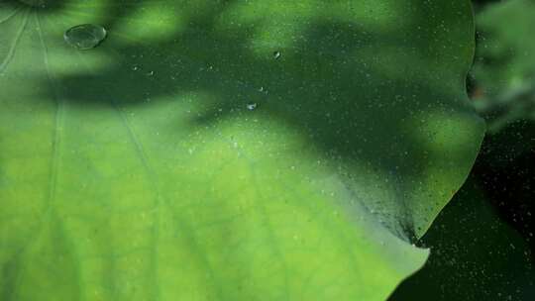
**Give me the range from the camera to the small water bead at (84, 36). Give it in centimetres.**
45.7 centimetres.

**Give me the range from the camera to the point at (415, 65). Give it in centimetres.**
46.3 centimetres.

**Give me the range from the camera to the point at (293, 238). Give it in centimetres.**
40.9 centimetres.

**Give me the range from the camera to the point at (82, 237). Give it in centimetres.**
41.1 centimetres.

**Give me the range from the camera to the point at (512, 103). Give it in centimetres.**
59.0 centimetres.

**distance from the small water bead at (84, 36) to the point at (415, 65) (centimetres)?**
14.1 centimetres.

